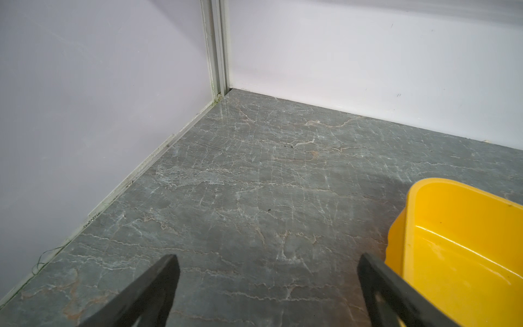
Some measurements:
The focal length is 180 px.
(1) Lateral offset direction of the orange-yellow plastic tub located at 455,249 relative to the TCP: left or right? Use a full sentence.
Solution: To grasp the orange-yellow plastic tub located at 455,249, the jaws have to slide right.
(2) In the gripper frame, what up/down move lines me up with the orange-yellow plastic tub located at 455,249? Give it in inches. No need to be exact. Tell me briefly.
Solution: Shift 3 inches down.
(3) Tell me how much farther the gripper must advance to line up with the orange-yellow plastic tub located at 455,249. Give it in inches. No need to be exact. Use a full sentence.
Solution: Ignoring sideways offset, the orange-yellow plastic tub located at 455,249 is ahead of the fingertips along the approach axis by 3 inches.
